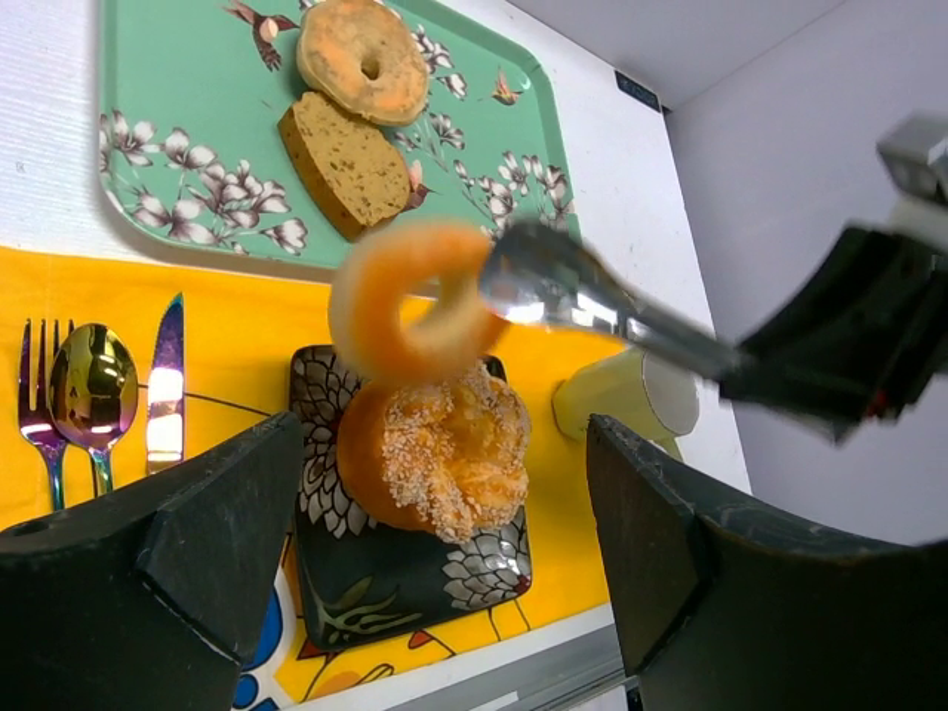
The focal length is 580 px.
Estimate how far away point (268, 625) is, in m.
0.346
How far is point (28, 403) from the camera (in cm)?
29.7
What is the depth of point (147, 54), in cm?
38.8
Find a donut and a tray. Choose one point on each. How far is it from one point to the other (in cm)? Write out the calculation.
Donut: pixel (400, 258), depth ≈ 25.8 cm
Tray: pixel (196, 169), depth ≈ 38.9 cm
Offset in the image plane ≈ 17.4 cm
Depth offset = 38.9 - 25.8 = 13.1 cm
Total distance = √(offset in the image plane² + depth offset²) = √(17.4² + 13.1²) = 21.8 cm
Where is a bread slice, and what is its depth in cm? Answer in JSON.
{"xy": [353, 174], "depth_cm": 44.3}
